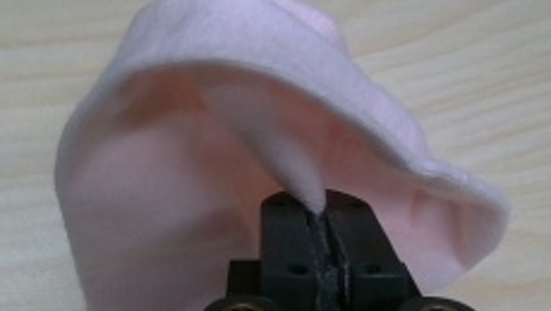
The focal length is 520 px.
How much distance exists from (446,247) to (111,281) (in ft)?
0.294

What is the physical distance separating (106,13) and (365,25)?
0.312 ft

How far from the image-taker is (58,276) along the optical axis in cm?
14.0

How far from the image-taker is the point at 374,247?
0.286ft

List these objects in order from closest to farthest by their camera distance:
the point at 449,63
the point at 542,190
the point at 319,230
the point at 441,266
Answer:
the point at 319,230
the point at 441,266
the point at 542,190
the point at 449,63

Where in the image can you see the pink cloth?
(166,161)

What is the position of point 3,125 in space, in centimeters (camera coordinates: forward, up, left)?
(16.1, 0.9, 8.4)

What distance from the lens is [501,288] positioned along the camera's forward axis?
0.159 metres

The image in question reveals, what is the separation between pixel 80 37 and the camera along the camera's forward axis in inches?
7.15

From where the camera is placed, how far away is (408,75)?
7.68 inches

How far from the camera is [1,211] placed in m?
0.147

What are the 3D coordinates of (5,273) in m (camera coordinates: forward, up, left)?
(0.139, -0.033, 0.074)

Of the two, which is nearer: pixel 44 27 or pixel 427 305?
pixel 427 305

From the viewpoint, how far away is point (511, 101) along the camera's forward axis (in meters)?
0.197

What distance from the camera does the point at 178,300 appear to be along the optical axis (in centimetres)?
12.7

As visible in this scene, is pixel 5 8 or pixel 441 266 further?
pixel 5 8

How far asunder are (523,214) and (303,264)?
120 mm

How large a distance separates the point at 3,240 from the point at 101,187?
5.8 cm
